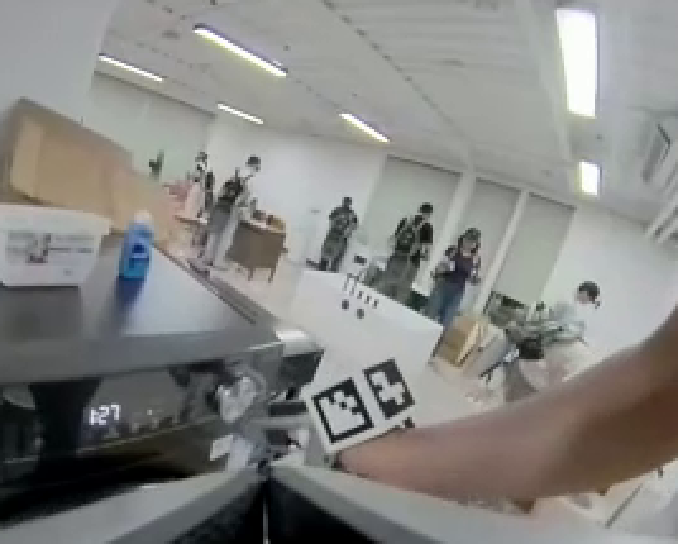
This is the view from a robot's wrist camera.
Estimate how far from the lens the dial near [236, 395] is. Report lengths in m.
0.465 meters.
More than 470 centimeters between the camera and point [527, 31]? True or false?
False.
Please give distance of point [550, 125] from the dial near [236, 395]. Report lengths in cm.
398.8 centimeters.
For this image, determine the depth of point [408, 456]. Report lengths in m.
0.339 meters.
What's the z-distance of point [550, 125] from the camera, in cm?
343.9 centimeters.
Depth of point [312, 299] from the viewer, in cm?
394.1 centimeters.
